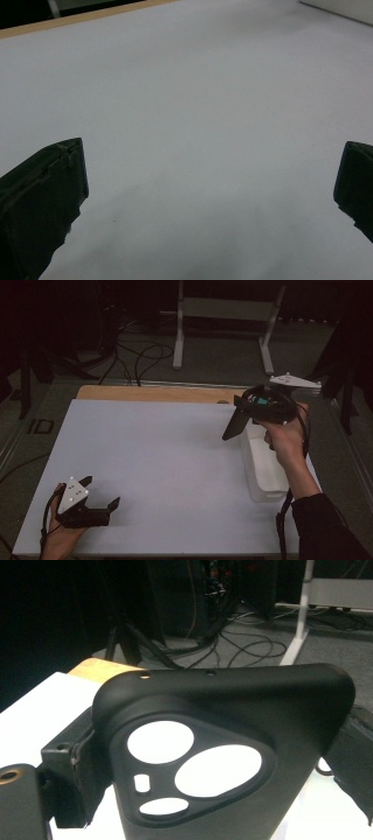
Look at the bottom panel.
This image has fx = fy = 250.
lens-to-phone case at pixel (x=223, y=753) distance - 7.9 centimeters
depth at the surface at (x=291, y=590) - 178.1 centimeters
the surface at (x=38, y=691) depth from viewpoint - 57.2 centimeters
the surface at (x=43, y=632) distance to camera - 118.7 centimeters
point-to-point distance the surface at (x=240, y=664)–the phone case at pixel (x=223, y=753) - 155.7 centimeters
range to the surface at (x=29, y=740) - 46.4 centimeters
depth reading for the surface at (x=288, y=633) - 172.8 centimeters
